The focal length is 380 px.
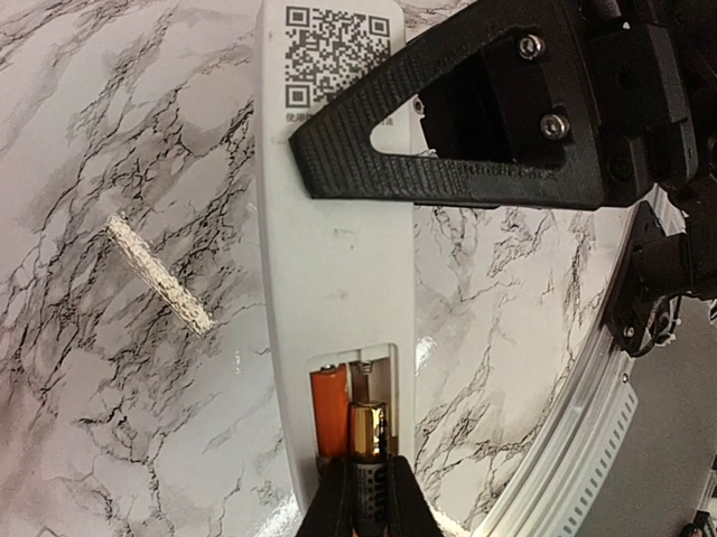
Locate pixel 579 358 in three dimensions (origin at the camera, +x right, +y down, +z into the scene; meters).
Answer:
(0.188, 0.072, 0.291)

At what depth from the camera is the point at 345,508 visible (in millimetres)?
70

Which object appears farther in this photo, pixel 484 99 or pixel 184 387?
pixel 184 387

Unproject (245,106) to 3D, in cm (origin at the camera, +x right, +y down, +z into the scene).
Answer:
(-7.7, -10.9, 21.8)

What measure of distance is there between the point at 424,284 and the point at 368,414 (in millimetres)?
161

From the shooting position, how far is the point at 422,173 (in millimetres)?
79

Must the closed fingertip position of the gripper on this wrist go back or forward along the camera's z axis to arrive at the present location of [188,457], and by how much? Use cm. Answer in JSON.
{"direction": "forward", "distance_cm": 8.0}

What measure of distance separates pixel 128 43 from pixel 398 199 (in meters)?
0.251

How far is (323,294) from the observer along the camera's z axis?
8.3 centimetres

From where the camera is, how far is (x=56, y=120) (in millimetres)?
169

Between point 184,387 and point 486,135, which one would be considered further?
point 184,387

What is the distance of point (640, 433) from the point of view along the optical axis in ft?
1.040

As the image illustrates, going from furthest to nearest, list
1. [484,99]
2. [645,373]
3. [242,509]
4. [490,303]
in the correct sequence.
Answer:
[645,373] → [490,303] → [242,509] → [484,99]

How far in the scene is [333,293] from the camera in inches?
3.30

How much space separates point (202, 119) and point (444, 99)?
6.58 inches

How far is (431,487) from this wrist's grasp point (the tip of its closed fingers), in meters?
0.160

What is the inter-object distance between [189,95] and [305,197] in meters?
0.190

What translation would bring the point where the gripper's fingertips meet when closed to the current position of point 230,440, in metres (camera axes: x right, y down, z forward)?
(-0.074, 0.036, 0.090)

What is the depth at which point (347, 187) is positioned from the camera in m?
0.075

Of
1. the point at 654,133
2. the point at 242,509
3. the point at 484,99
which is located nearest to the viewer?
the point at 654,133

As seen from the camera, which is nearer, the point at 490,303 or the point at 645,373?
the point at 490,303

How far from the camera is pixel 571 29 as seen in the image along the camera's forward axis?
0.074m

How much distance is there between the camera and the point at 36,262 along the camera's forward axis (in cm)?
15.6

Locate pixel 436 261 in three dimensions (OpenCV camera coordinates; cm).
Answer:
(4.7, -1.0, 25.0)

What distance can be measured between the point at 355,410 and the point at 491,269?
20.4cm

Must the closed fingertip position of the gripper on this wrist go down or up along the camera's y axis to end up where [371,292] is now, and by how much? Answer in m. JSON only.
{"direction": "up", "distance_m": 0.049}

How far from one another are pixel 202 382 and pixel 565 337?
0.905ft
